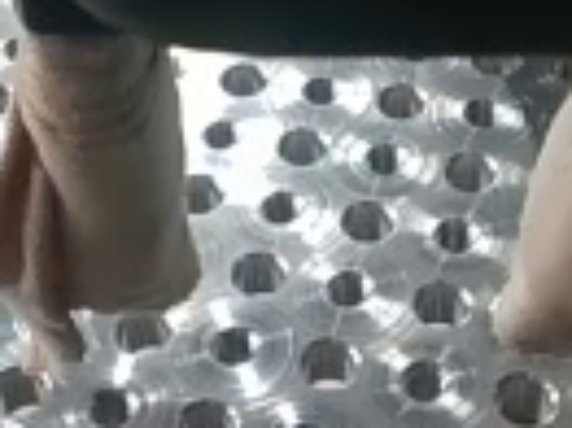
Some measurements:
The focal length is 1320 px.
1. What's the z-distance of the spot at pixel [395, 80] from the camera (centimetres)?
23.3cm
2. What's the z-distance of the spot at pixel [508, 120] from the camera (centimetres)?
22.5cm
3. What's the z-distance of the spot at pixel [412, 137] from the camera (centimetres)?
22.3cm
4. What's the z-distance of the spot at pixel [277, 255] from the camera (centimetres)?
20.7cm
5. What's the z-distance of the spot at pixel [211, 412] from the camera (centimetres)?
18.8cm
